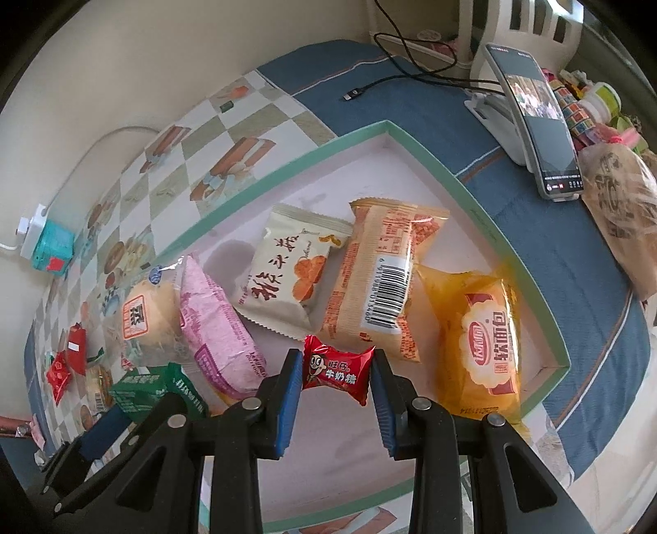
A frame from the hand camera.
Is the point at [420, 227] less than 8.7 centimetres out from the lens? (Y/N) N
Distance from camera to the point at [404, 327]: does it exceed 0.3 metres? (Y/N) N
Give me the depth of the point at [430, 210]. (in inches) approx. 5.7 inches
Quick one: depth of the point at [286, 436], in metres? approx. 0.075 metres
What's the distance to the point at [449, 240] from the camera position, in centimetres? approx. 16.6 centimetres
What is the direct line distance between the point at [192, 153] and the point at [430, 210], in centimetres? approx. 28.8 centimetres
